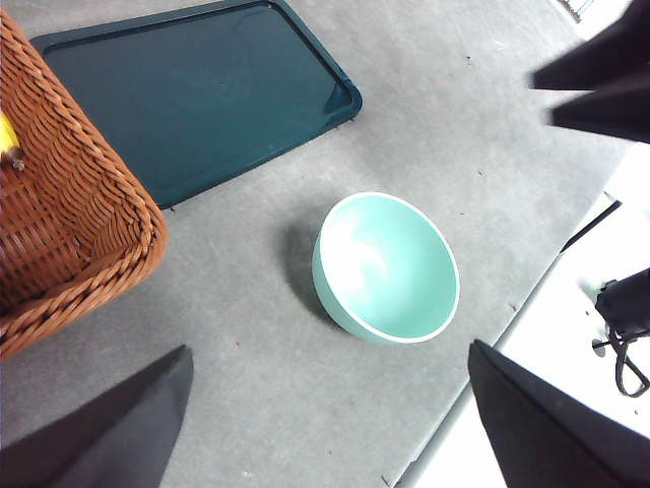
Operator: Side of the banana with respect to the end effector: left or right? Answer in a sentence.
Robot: That's left.
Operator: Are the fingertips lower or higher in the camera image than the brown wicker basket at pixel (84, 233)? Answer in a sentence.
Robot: The fingertips are lower in the camera image.
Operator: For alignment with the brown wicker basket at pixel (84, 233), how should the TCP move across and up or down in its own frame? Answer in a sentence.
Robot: The gripper should go 0.156 m left and 0.024 m down.
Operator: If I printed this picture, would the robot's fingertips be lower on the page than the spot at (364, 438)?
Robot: No.
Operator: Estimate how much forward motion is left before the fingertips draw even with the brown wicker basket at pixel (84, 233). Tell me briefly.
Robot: Something like 0.169 m.
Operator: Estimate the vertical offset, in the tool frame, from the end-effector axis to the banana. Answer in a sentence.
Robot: You need 0.026 m up.
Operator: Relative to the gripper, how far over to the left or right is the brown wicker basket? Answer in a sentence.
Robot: It's 0.156 m left.
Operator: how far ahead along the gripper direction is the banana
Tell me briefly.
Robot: 0.164 m along the approach axis.
